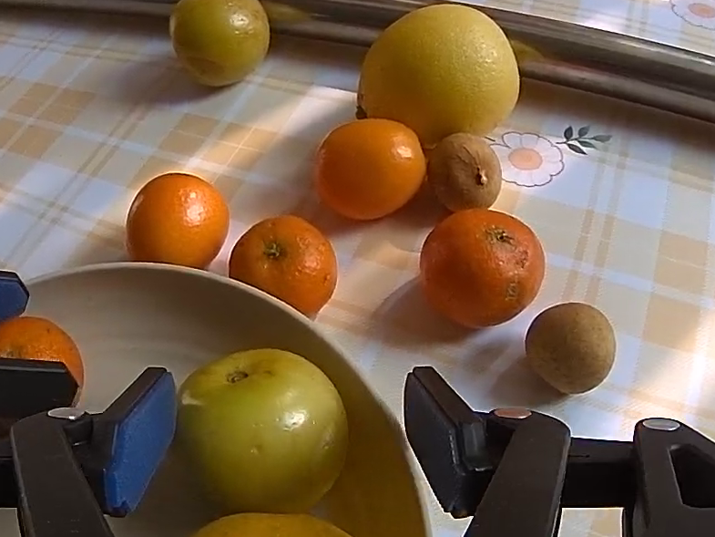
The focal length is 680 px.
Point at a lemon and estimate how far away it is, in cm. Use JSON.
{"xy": [440, 72], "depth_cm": 23.3}
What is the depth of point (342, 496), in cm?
16.7
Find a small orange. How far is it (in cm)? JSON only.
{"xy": [283, 258], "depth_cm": 21.2}
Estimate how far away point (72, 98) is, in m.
0.334
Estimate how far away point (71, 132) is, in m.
0.314
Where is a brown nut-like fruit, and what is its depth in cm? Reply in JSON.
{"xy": [465, 175], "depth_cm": 22.7}
